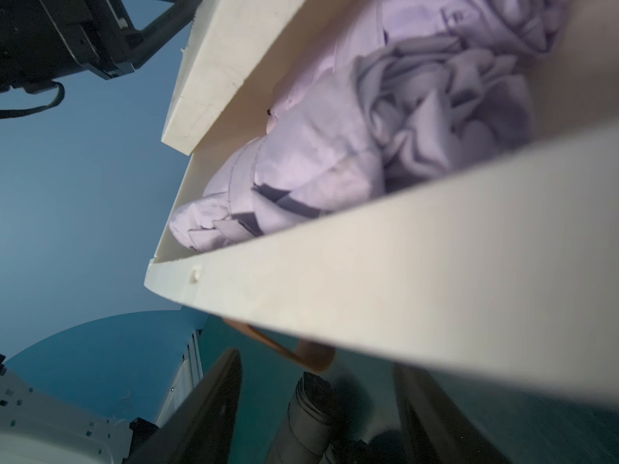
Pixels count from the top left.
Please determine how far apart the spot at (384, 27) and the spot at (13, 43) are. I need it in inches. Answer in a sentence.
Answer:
The real-world distance between the spot at (384, 27) and the spot at (13, 43) is approximately 9.5 inches.
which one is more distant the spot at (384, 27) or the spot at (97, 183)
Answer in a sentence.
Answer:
Of the spot at (384, 27) and the spot at (97, 183), the camera is farther from the spot at (97, 183).
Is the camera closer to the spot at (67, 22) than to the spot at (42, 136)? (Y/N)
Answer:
Y.
